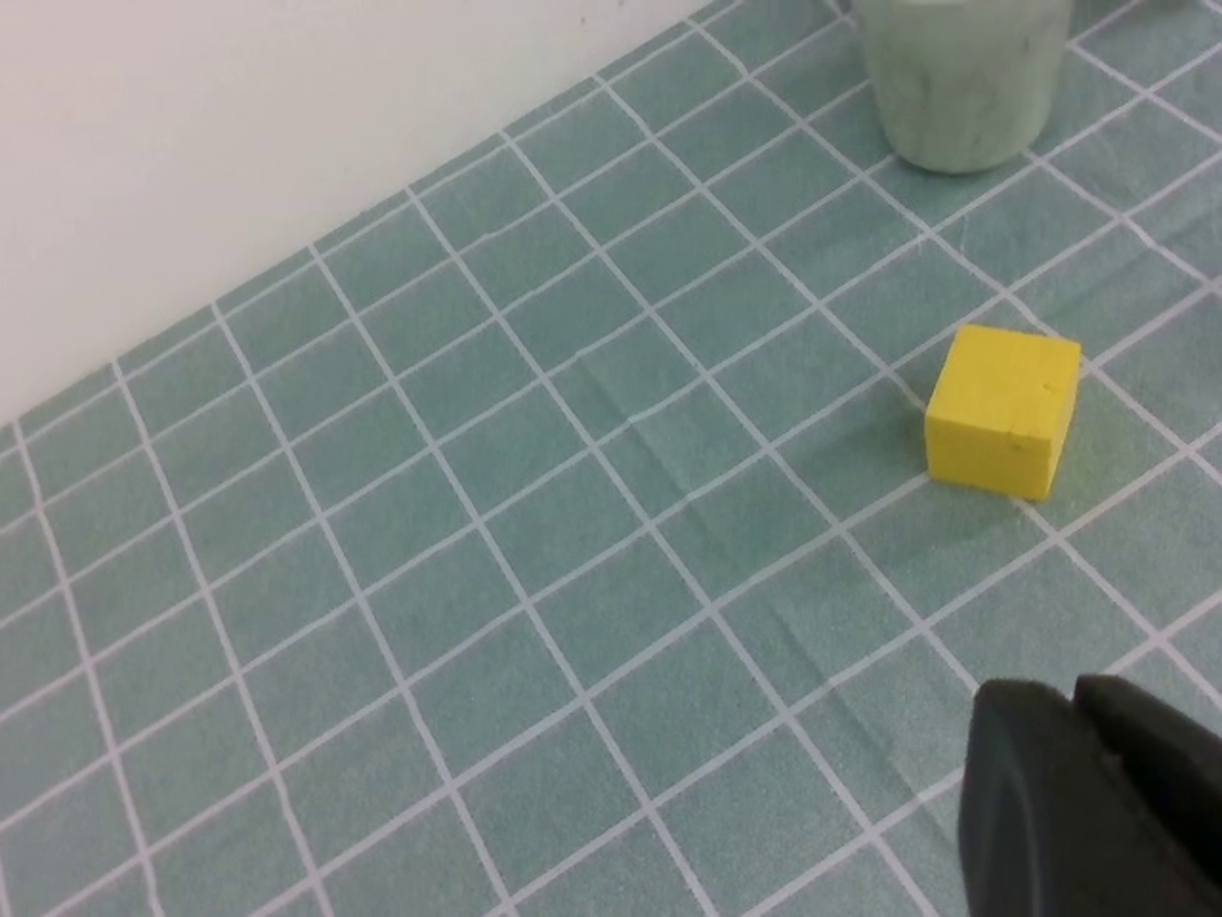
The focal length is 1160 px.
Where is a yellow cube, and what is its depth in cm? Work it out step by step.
Position in the image: (1007, 405)
Opposite edges: (983, 488), (1017, 331)
Apparent span = √((1017 − 983)² + (488 − 331)²) = 161 px
True span ≈ 5.0 cm
Depth = focal length × true span ÷ apparent span = 1160 × 5.0 ÷ 161 = 36.0 cm
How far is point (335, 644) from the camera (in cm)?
40.4
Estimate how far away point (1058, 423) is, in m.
0.341
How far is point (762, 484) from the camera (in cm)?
39.5
